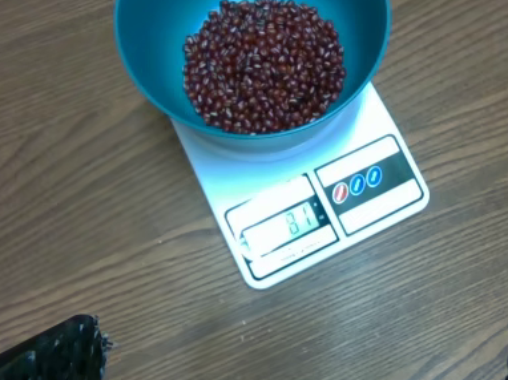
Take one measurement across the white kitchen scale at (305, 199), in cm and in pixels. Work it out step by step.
True size ≈ 15.2 cm
Edge pixels: (211, 209), (395, 126)
Size in the image = √((395 - 211)² + (209 - 126)²) = 202 px
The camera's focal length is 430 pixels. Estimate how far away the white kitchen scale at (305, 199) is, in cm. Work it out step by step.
Depth = focal length · true size / size in the image = 430 · 15.2 / 202 = 32.4 cm
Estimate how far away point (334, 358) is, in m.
0.31
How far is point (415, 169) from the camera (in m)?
0.33
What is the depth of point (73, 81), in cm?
35.6
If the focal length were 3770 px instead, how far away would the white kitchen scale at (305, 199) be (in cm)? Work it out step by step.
Depth = focal length · true size / size in the image = 3770 · 15.2 / 202 = 283.7 cm
